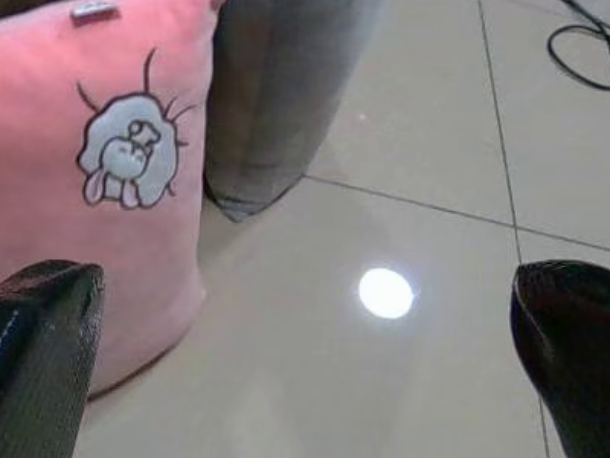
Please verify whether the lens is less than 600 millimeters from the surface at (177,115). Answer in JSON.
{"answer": true}
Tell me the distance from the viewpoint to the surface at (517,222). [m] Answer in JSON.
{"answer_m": 0.863}
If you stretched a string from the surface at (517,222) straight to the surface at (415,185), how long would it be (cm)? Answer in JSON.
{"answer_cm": 14.8}
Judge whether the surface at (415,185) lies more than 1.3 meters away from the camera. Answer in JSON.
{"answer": false}
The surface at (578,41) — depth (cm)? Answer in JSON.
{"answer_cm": 115.8}
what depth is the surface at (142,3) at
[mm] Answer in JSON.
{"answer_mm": 347}
